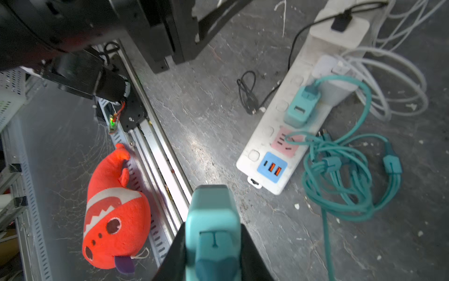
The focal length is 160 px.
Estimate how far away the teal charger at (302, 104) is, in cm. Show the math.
Real size: about 2.6 cm
Opposite edges: (293, 99), (312, 110)
Apparent size = sqrt((312 - 293)^2 + (110 - 99)^2) = 22 px
Depth = focal length * real size / apparent size = 160 * 2.6 / 22 = 18.9 cm
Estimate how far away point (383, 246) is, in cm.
21.3
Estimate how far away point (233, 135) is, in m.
0.30
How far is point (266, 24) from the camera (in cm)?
29.6
